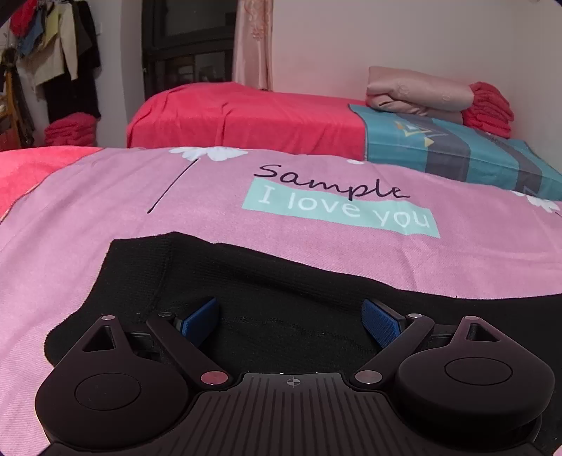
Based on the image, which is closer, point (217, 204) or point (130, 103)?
point (217, 204)

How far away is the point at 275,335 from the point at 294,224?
0.109 metres

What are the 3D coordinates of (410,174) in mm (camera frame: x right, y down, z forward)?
(161, -86, 322)

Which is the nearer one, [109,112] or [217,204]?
[217,204]

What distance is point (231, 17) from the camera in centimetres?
114.0

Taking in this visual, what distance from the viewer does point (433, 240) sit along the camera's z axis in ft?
0.736

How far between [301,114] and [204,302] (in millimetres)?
734

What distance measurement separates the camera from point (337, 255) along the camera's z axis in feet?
0.674

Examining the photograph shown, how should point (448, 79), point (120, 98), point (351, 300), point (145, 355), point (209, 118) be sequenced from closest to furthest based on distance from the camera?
point (145, 355)
point (351, 300)
point (209, 118)
point (448, 79)
point (120, 98)

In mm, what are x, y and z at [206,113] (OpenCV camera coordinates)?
(-262, -383, 709)

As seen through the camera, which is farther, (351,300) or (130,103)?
(130,103)

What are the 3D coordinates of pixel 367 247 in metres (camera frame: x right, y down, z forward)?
(0.064, 0.008, 0.214)

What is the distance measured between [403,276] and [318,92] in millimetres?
1265

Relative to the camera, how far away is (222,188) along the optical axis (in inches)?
9.98

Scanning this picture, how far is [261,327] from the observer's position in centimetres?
14.1

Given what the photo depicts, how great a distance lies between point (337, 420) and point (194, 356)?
0.047m

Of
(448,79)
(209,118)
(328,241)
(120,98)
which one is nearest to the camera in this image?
(328,241)

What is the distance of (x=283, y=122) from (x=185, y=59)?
4.092ft

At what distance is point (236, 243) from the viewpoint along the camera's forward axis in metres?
0.202

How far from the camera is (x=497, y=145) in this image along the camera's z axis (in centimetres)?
76.8

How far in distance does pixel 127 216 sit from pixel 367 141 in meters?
0.657

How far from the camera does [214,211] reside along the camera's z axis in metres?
0.227

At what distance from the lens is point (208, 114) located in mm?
707
